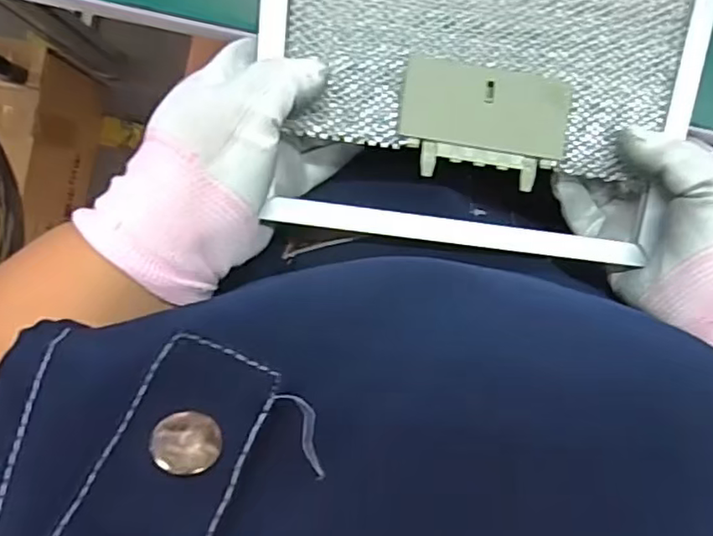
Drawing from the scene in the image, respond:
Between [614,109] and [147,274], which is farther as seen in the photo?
[614,109]

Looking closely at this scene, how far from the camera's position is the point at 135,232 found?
0.252 meters

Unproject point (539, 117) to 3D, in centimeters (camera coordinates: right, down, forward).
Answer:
(9.3, -7.6, 29.9)

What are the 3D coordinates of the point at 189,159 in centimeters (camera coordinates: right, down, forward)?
(-6.7, -4.4, 25.5)

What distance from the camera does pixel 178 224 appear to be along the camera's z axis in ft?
0.842

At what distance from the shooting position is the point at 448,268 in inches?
9.39

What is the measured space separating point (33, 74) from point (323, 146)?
2.314ft

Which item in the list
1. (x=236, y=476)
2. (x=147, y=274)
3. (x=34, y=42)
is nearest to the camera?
(x=236, y=476)

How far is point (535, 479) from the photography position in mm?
146

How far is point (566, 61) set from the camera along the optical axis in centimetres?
30.6

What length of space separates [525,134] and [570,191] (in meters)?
0.046

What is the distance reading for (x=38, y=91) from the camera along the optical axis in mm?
886

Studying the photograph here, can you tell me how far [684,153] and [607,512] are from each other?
196mm

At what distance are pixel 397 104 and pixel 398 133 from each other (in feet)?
0.049

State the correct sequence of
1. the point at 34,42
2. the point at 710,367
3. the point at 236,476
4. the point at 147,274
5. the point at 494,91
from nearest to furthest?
the point at 236,476
the point at 710,367
the point at 147,274
the point at 494,91
the point at 34,42

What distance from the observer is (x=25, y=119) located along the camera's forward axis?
2.918 ft

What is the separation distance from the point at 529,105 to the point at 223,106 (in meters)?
0.148

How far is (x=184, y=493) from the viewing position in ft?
0.430

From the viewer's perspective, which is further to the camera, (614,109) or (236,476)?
(614,109)

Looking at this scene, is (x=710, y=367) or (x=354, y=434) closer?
(x=354, y=434)

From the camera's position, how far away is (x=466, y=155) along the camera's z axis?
0.989 ft

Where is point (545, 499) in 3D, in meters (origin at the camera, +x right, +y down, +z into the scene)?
(0.046, 0.056, 0.142)

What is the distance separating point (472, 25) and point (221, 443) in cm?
24.8
